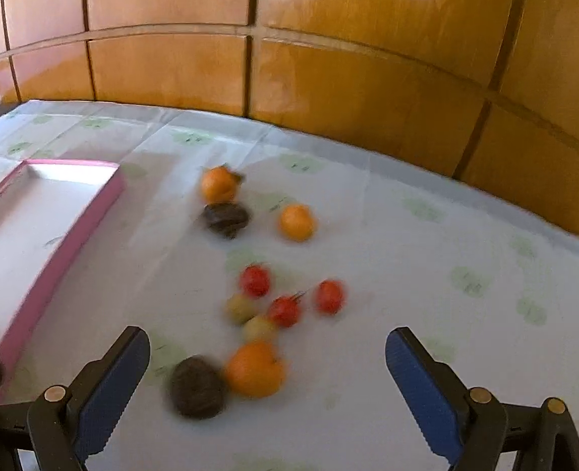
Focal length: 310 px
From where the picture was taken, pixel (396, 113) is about 44.3 centimeters away.
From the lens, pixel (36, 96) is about 57.9 centimeters away.
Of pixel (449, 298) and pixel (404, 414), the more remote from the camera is pixel (449, 298).
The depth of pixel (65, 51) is 47.8 centimeters.
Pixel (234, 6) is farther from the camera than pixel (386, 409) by 17.7 centimeters.
